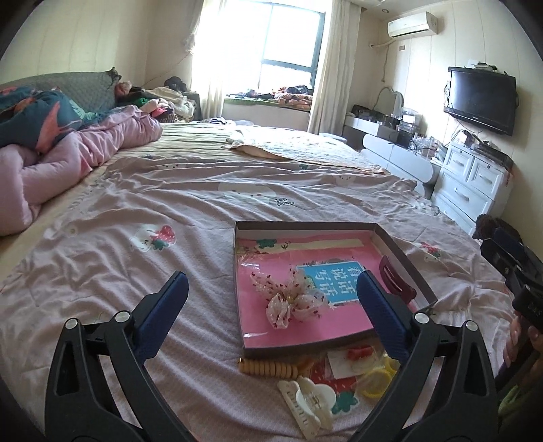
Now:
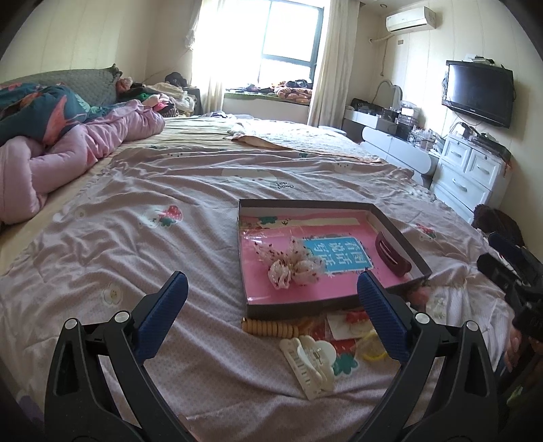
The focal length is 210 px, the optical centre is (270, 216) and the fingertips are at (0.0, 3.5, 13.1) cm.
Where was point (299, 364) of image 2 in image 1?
[298, 408]
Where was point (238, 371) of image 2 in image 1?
[235, 413]
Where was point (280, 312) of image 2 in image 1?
[279, 352]
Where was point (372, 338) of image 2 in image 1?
[374, 374]
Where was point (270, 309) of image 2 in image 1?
[268, 350]
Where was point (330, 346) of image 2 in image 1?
[329, 389]
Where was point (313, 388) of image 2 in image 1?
[311, 430]
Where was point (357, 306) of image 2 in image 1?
[359, 340]
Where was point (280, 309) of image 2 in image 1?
[278, 350]
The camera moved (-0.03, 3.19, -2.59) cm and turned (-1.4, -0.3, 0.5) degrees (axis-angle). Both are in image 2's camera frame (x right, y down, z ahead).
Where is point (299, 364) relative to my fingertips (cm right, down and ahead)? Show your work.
Match in image 1: (298, 408)
Lens distortion: too large to triangulate
Estimated depth ≈ 16.3 cm
Right of the camera ≈ 2.8 cm
Down from the camera ≈ 14.2 cm
From the fingertips = (right, down, depth) - fingertips = (2.8, 14.2, 16.3) - (0.0, 3.5, 13.1) = (2.8, 10.7, 3.2) cm
Between the fingers? no
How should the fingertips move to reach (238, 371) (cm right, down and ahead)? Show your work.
Match in image 1: (235, 413)
Lens distortion: too large to triangulate
Estimated depth ≈ 15.7 cm
Right of the camera ≈ -3.1 cm
Down from the camera ≈ 14.6 cm
From the fingertips = (right, down, depth) - fingertips = (-3.1, 14.6, 15.7) - (0.0, 3.5, 13.1) = (-3.1, 11.1, 2.6) cm
Between the fingers? no
